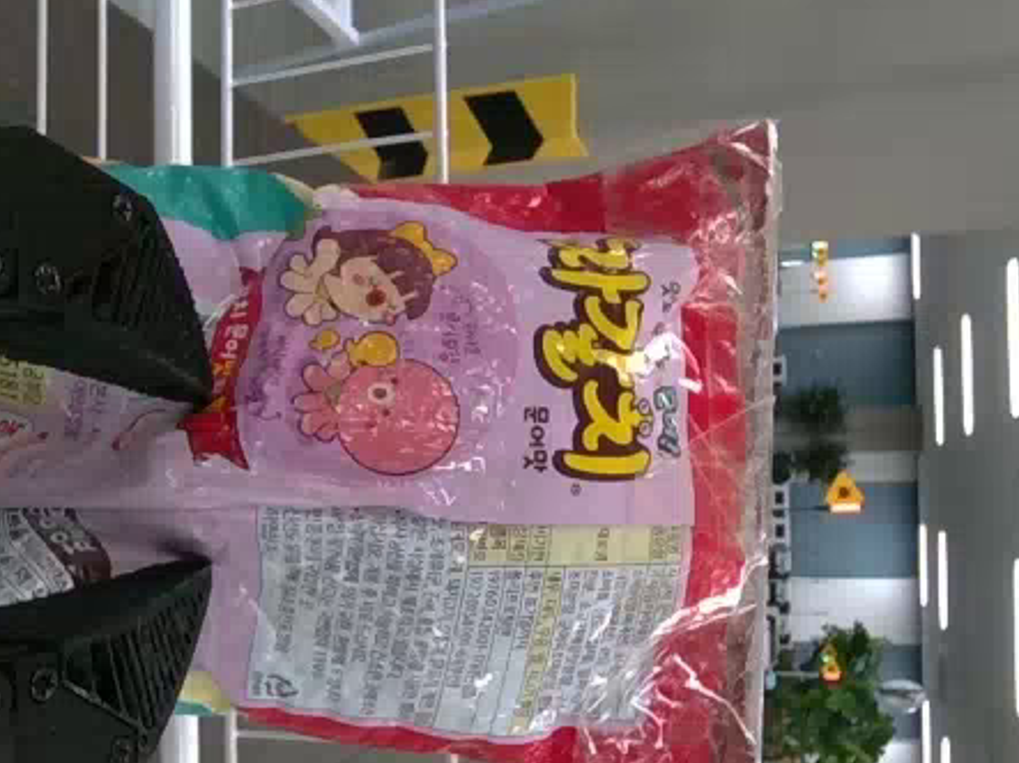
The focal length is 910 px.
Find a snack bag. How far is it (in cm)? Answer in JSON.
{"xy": [454, 488], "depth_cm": 19.3}
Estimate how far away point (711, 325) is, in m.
0.23
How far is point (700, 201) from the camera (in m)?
0.23
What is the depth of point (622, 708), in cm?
22.7
